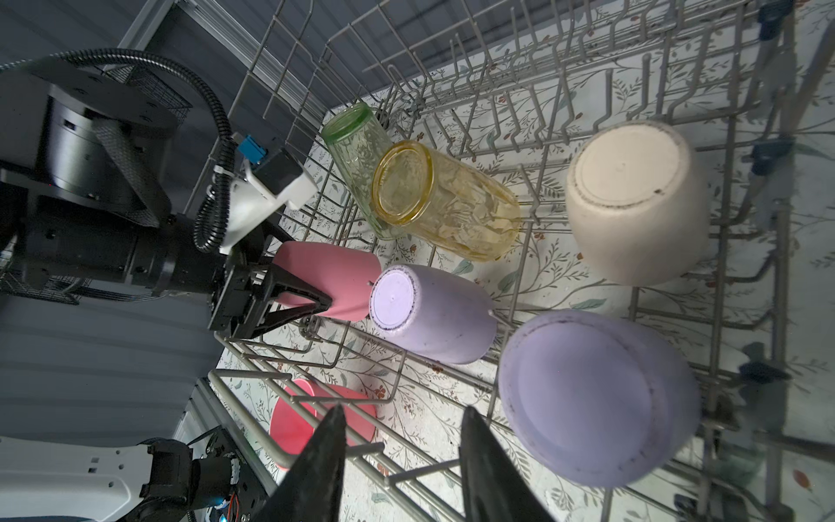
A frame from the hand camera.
Which side of the pink opaque plastic tumbler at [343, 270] is its far side from the gripper, right or left, as the camera sees it?
1: left
2: right
Answer: 1: left
If two balls were rolled at equal speed straight from the camera, one to the pink opaque plastic tumbler and one to the lilac cup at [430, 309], which object would be hit later, the lilac cup or the pink opaque plastic tumbler?
1: the pink opaque plastic tumbler
2: the lilac cup
Answer: 1: the pink opaque plastic tumbler
Would a leftward sideways sweep of the gripper, in the camera's view, be the direction that could clip the pink opaque plastic tumbler?
1: yes
2: no
Answer: 1: yes
If a radar at the camera scanned the scene, which of the lilac cup or the pink opaque plastic tumbler would give the shorter echo delay?
1: the pink opaque plastic tumbler
2: the lilac cup
Answer: 2: the lilac cup
